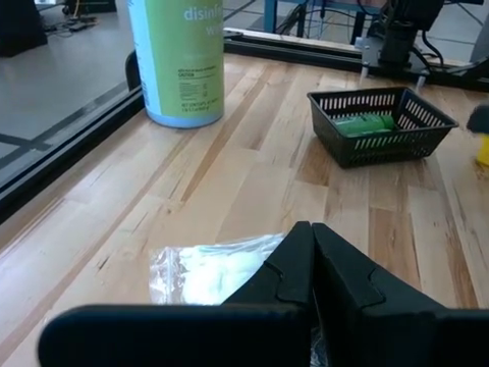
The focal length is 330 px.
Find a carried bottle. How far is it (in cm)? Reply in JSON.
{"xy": [176, 25], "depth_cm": 35.6}
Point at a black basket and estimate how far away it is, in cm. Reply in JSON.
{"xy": [408, 143], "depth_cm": 38.9}
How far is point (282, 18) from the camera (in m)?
1.909
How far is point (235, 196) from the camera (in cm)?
34.0
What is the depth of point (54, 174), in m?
0.337
